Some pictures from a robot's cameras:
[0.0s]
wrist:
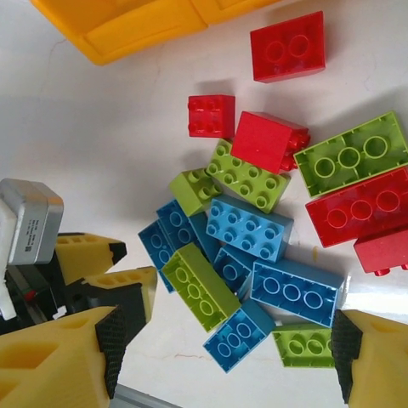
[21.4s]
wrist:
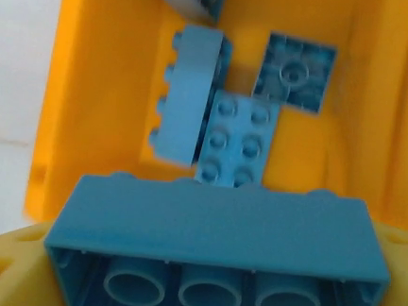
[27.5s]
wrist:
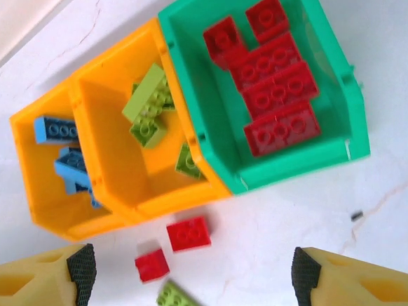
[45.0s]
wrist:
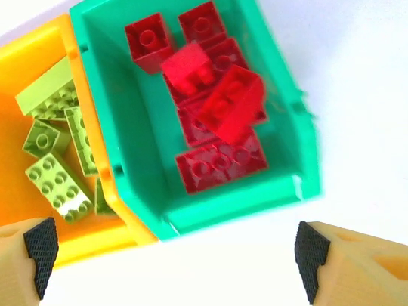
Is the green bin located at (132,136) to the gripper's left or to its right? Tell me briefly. My answer: left.
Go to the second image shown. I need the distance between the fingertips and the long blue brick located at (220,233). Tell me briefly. 2.9 centimetres.
